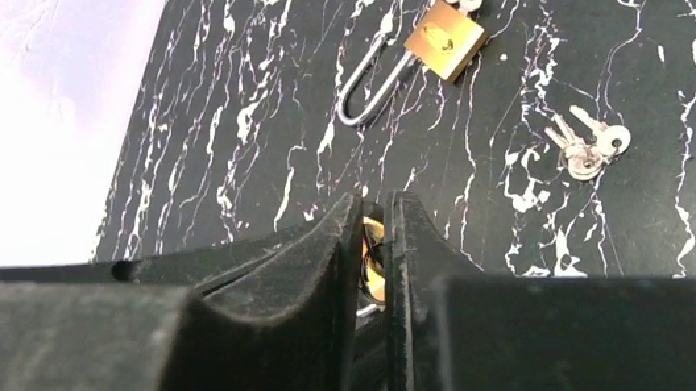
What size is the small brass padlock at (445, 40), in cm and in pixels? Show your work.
Actual size ≈ 4.4 cm
Endpoints: (427, 65), (464, 16)
Apparent size = √((464 − 427)² + (65 − 16)²) = 61 px
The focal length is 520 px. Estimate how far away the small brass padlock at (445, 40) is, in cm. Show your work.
Depth = focal length × actual size / apparent size = 520 × 4.4 / 61 = 37.5 cm
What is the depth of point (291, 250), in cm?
9.9
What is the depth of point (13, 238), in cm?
61.7
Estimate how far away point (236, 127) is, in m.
0.534
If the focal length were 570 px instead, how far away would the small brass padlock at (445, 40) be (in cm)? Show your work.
Depth = focal length × actual size / apparent size = 570 × 4.4 / 61 = 41.1 cm
